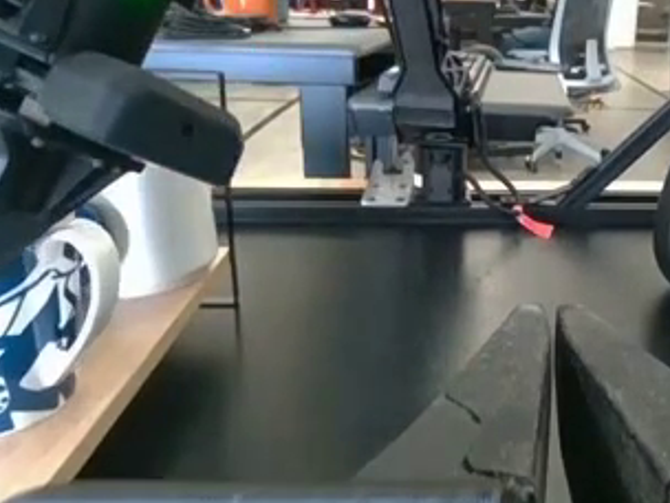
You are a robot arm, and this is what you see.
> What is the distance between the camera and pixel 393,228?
752 mm
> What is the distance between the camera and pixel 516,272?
629 mm
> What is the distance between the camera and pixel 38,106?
278 mm
